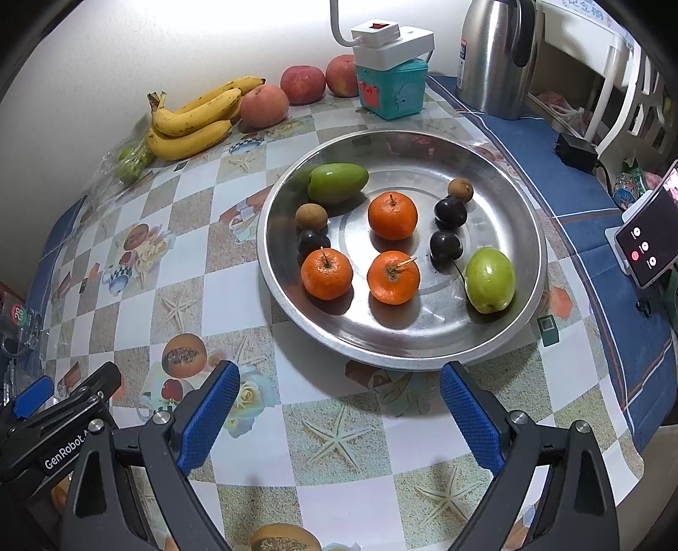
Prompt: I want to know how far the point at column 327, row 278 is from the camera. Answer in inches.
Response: 6.9 inches

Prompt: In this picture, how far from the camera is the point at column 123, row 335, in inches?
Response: 8.2 inches

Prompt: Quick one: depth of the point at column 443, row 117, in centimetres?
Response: 28.9 centimetres

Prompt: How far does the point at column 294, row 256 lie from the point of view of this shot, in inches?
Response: 8.1 inches

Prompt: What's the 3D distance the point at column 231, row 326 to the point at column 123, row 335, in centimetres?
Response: 14.7 centimetres

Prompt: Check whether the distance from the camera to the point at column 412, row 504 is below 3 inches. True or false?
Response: False

